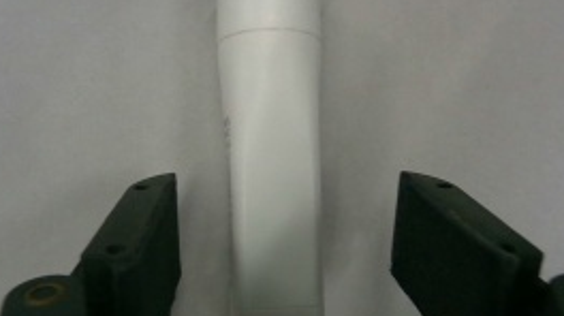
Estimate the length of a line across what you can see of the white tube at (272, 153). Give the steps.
Actual size ≈ 1.9 cm
Edges: (228, 153), (318, 153)
Size in pixels = 318 - 228 = 90 px
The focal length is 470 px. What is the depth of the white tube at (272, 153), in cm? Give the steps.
Distance = focal length * actual size / size in pixels = 470 * 1.9 / 90 = 9.9 cm
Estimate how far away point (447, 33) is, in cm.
12.7
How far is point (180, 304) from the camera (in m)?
0.114
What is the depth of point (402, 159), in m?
0.123
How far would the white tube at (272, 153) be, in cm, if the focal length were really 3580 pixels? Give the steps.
Distance = focal length * actual size / size in pixels = 3580 * 1.9 / 90 = 75.6 cm
